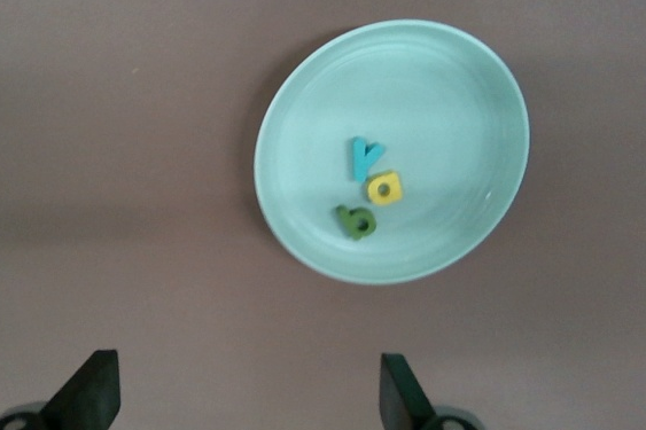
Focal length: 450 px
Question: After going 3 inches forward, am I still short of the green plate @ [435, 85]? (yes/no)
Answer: Yes

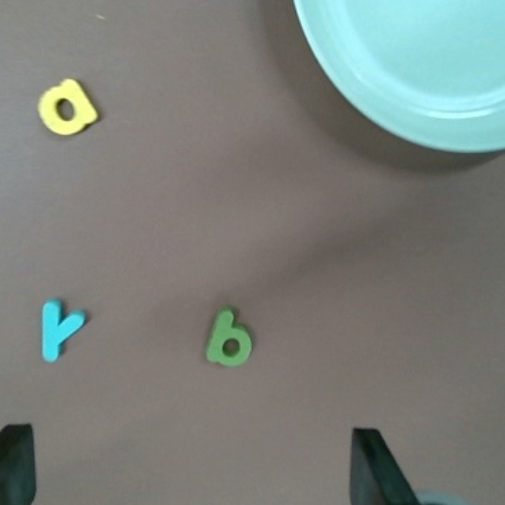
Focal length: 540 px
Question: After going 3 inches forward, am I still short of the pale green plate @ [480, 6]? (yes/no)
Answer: Yes

